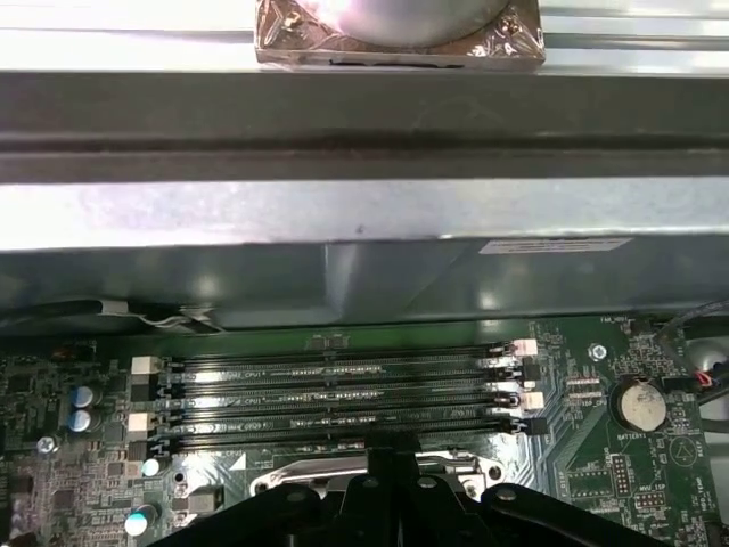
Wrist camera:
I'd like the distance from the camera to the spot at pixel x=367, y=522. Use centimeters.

9.6cm

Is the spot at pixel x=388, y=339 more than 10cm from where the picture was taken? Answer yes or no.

yes

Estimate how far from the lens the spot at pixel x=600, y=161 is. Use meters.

0.051m

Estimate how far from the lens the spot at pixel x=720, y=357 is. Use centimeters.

21.9cm

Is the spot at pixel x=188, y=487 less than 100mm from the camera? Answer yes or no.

no

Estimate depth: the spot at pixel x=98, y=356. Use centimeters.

18.6cm

